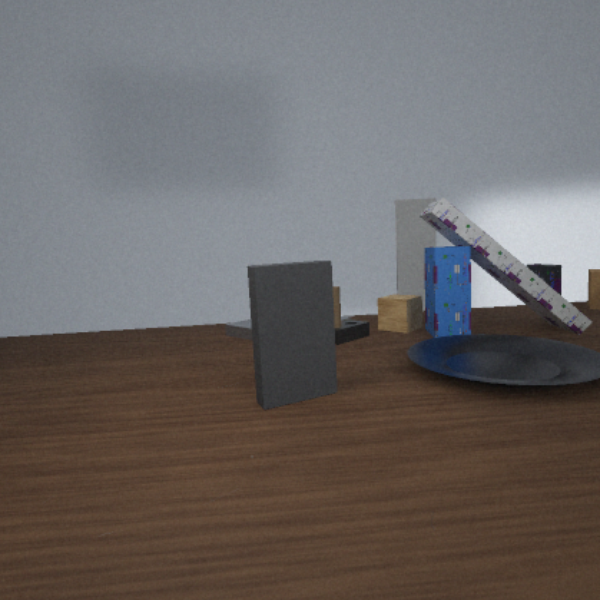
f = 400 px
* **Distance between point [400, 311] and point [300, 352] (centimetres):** 27.6
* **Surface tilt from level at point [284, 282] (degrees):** 90
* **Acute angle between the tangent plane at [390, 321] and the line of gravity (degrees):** 0
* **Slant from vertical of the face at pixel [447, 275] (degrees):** 0
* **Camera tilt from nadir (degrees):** 83
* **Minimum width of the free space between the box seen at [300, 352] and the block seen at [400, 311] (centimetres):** 23.7
